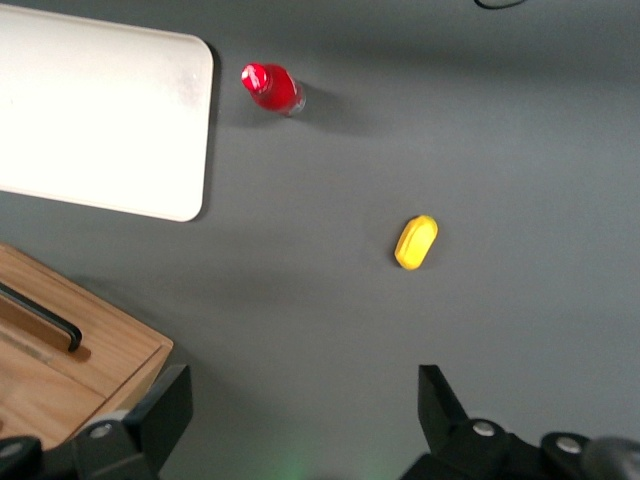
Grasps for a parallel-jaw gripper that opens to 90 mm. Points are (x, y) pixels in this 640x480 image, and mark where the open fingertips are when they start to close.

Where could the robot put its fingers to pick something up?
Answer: [[389, 225], [436, 256]]

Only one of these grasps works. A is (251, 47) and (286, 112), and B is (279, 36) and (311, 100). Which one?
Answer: A

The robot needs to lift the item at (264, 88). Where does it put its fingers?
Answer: [[253, 48], [281, 114]]

